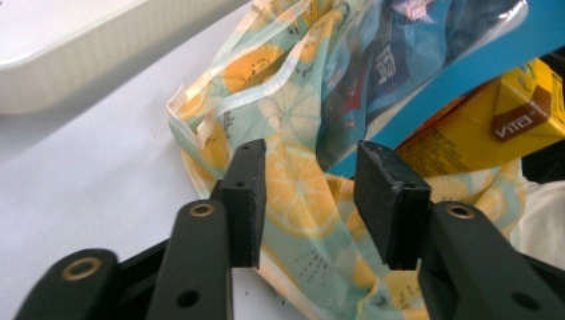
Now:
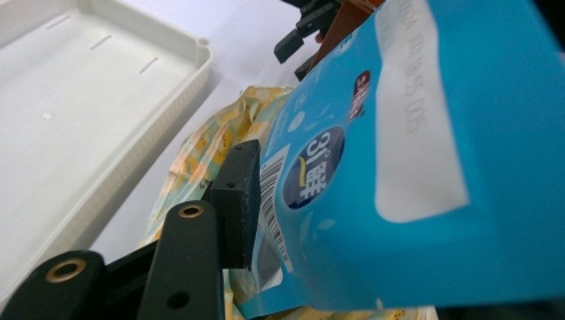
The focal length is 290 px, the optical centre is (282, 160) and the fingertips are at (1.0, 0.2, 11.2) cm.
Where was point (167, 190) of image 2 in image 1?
[245, 27]
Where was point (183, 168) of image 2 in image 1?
[269, 7]
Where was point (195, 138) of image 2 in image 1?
out of view
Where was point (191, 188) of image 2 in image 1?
[278, 28]
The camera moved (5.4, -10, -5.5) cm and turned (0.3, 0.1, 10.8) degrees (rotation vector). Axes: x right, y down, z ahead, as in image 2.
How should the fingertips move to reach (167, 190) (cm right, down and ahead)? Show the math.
Same point in image 1: (245, 27)
Lens distortion: small
Corrected for the turn = (245, 27) rotated by (-0.3, -0.1, -10.8) degrees = (220, 38)
Parallax in y = 38 − 190 = -152 px
Pixels from centre = 38 − 160 = -122 px
Depth = (focal length × move down − pixels from centre × move ahead) / parallax = (290 × (-10) − (-122) × (-5.5)) / (-152) = (-2900 − 671) / (-152) = -3571 / (-152) = 23.5 cm
Right of the camera = (x − centre x) × depth / focal length = (167 − 282) × 23.5 / 290 = -9.3 cm
Down from the camera = (y − centre y) × depth / focal length = (190 − 160) × 23.5 / 290 = 2.4 cm
From the fingertips = (right, down, depth) − fingertips = (-9.3, 2.4, 23.5) − (1.0, 0.2, 11.2) = (-10.3, 2.2, 12.3) cm
Would closing now pinch that exact spot? no
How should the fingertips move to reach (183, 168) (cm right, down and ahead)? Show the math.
Same point in image 1: (269, 7)
Lens distortion: small
Corrected for the turn = (269, 7) rotated by (-0.3, -0.1, -10.8) degrees = (240, 14)
Parallax in y = 14 − 168 = -154 px
Pixels from centre = 14 − 160 = -146 px
Depth = (focal length × move down − pixels from centre × move ahead) / parallax = (290 × (-10) − (-146) × (-5.5)) / (-154) = (-2900 − 803) / (-154) = -3703 / (-154) = 24.0 cm
Right of the camera = (x − centre x) × depth / focal length = (183 − 282) × 24.0 / 290 = -8.2 cm
Down from the camera = (y − centre y) × depth / focal length = (168 − 160) × 24.0 / 290 = 0.7 cm
From the fingertips = (right, down, depth) − fingertips = (-8.2, 0.7, 24.0) − (1.0, 0.2, 11.2) = (-9.2, 0.5, 12.8) cm
Would closing now pinch that exact spot? no
